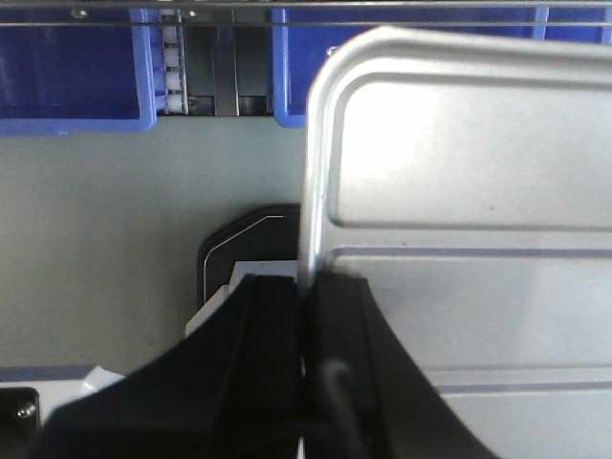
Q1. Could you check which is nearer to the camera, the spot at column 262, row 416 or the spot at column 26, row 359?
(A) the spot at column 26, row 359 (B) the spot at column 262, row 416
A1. B

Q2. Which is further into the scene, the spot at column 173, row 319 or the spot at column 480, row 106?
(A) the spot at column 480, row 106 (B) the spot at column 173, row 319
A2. B

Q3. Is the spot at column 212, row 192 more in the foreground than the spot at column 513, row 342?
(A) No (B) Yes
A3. A

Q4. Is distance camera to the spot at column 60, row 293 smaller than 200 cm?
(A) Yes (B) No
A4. A

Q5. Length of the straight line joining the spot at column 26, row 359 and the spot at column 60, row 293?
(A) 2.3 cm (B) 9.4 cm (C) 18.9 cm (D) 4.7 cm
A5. C

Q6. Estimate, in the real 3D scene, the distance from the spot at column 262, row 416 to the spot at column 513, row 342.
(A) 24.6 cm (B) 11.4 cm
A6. B

